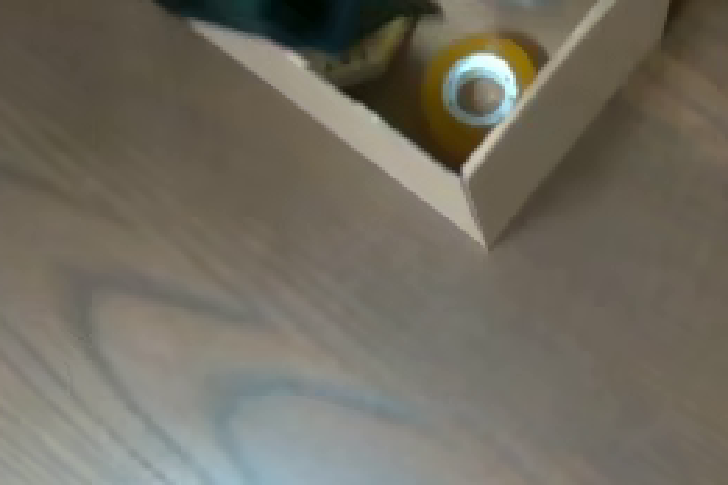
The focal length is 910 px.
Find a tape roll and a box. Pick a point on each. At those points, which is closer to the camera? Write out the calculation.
Tape roll: pixel (483, 71), depth ≈ 42.2 cm
Box: pixel (595, 18), depth ≈ 33.5 cm
Comparison: 33.5 < 42.2
Closer to the camera: box
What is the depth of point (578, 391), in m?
0.414
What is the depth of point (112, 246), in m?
0.456
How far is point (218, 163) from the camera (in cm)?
45.5
